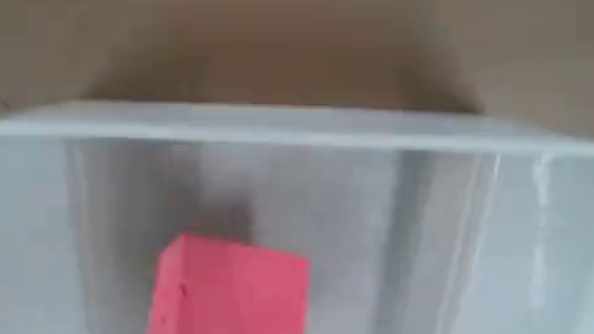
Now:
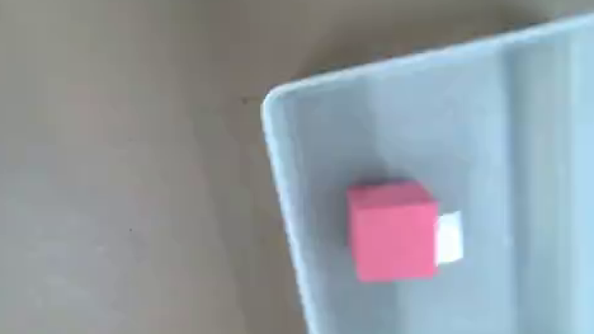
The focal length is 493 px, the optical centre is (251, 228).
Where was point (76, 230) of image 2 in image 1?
out of view
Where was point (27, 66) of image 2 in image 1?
out of view
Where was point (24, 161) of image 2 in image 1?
out of view
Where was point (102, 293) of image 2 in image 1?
out of view
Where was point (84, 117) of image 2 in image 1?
out of view
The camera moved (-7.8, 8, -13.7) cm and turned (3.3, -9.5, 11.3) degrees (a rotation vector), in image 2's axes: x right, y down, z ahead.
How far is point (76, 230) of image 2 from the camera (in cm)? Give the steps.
In image 1: out of view, so can't triangulate
Depth ≈ 45.5 cm
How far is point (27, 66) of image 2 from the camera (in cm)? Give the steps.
In image 1: out of view, so can't triangulate
Depth ≈ 40.6 cm
